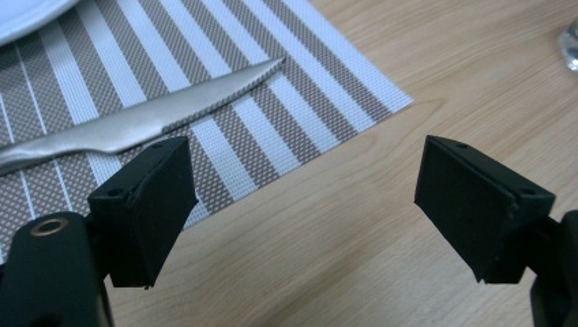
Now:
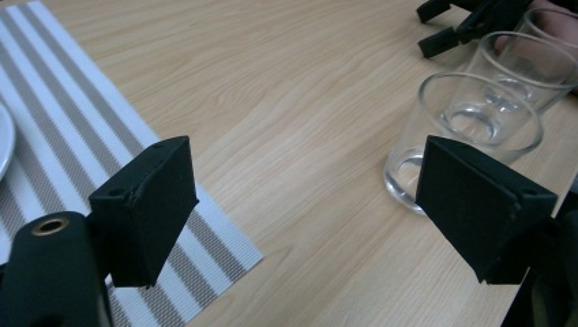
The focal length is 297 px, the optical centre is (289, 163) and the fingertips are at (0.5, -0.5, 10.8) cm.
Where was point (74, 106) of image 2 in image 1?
out of view
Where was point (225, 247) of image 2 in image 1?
[364, 86]
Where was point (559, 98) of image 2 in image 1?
out of view
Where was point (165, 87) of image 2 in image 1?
out of view
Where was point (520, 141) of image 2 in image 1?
out of view
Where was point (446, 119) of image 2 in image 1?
out of view
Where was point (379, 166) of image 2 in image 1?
[552, 37]
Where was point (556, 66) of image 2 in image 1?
out of view
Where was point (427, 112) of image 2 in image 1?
out of view
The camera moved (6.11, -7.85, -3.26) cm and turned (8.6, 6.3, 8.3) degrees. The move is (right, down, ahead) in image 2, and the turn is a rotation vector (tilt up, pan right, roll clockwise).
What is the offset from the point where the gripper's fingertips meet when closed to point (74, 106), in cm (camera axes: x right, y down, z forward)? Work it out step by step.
Match in image 1: out of view, so can't triangulate
Estimated depth ≈ 27.0 cm
Right of the camera ≈ -19.8 cm
Down from the camera ≈ -5.2 cm
Offset = (right, down, depth) − fingertips = (-19.8, -5.2, 27.0) − (0.5, -0.5, 10.8) = (-20.3, -4.7, 16.2) cm
Is that point where the fingertips would close? no
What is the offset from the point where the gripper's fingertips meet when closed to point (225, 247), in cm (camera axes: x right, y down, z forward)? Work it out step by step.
Match in image 1: (364, 86)
Lens distortion: small
With the camera's turn undone = (364, 86) rotated by (-8.6, -6.3, -8.3) degrees = (320, 126)
Parallax in y = 126 − 247 = -121 px
Pixels from centre = 126 − 163 = -37 px
Depth = (focal length × move down − pixels from centre × move ahead) ÷ parallax = (297 × (-7.85) − (-37) × (-3.26)) ÷ (-121) = (-2331.45 − 120.62) ÷ (-121) = -2452.07 ÷ (-121) = 20.3 cm
Right of the camera = (x − centre x) × depth ÷ focal length = (225 − 289) × 20.3 ÷ 297 = -4.4 cm
Down from the camera = (y − centre y) × depth ÷ focal length = (247 − 163) × 20.3 ÷ 297 = 5.7 cm
Offset = (right, down, depth) − fingertips = (-4.4, 5.7, 20.3) − (0.5, -0.5, 10.8) = (-4.9, 6.2, 9.5) cm
Is that point where the fingertips would close? no
